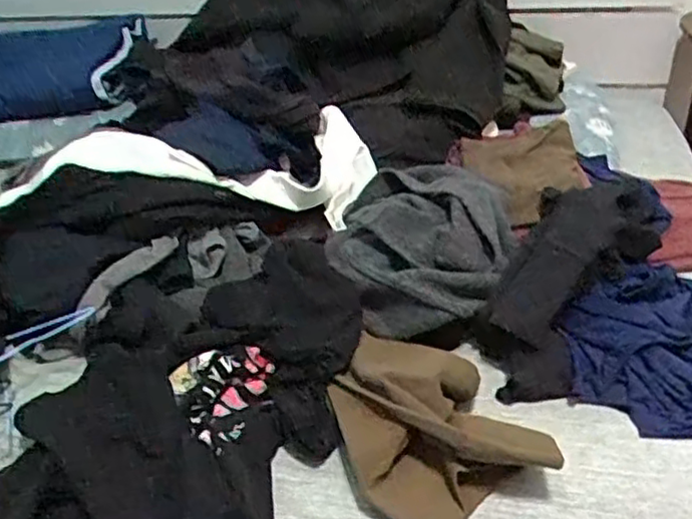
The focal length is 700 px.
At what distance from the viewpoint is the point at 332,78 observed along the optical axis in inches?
44.98

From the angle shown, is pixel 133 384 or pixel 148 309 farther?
pixel 148 309

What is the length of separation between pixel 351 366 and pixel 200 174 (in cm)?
38.0

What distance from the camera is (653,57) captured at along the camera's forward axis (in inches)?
56.65

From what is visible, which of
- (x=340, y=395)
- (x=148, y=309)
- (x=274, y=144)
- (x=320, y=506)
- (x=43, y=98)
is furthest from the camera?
(x=43, y=98)

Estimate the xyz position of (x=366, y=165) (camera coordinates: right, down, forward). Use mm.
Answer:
(32, -145, 1079)

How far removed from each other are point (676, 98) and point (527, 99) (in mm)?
446

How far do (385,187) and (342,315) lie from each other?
223mm

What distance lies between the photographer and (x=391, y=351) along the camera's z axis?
0.766 metres

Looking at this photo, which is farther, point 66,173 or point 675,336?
point 66,173

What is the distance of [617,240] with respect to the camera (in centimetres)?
87.2

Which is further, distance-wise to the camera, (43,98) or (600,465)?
(43,98)

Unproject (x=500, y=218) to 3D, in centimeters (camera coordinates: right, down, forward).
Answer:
(20.2, -5.3, 90.7)

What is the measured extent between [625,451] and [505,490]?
13.7 centimetres

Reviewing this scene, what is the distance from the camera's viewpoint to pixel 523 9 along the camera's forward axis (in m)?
1.425

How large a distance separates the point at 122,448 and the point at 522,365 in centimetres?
43.1

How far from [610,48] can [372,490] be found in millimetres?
1134

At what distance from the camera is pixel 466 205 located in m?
0.898

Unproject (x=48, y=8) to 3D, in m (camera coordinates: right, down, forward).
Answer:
(-0.828, -0.700, 1.940)

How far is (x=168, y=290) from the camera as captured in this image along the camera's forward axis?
0.906 meters

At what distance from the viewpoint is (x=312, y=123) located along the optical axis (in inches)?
43.50

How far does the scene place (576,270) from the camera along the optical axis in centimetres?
82.6

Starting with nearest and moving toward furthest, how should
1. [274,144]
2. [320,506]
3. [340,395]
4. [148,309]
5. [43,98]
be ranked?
[320,506] < [340,395] < [148,309] < [274,144] < [43,98]
